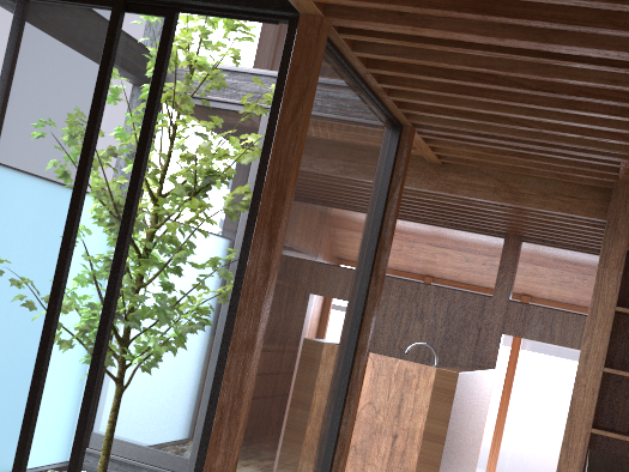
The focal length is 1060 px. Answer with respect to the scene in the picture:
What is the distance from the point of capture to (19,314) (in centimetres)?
443

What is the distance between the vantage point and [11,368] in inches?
174

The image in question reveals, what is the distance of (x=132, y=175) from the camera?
440cm

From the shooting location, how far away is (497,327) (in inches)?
364

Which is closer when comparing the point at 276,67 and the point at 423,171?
the point at 276,67

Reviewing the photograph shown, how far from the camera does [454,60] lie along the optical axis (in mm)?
4566

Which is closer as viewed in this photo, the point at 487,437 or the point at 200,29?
the point at 200,29

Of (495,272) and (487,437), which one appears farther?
(487,437)

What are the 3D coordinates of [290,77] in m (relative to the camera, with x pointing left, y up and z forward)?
(0.10, 0.63, 4.20)

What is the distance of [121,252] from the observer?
4.38 meters

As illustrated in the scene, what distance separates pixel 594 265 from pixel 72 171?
19.1ft

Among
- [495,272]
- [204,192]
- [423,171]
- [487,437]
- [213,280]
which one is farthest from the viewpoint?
[487,437]

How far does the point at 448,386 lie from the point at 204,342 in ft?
5.29

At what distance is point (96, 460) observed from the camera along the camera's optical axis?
6475mm

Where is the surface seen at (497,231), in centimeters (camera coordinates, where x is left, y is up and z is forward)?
(-158, 3, 934)

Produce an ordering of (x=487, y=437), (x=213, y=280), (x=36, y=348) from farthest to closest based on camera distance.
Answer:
(x=487, y=437) > (x=213, y=280) > (x=36, y=348)

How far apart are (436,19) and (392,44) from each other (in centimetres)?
58

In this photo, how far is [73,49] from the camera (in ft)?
14.8

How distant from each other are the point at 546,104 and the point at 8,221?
2.50m

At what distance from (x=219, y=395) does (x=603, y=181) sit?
12.2 feet

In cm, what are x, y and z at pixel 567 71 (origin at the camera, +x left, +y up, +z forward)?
(-103, 67, 444)

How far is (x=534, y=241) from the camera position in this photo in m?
9.26

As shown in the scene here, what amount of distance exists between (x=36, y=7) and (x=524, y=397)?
7988 millimetres
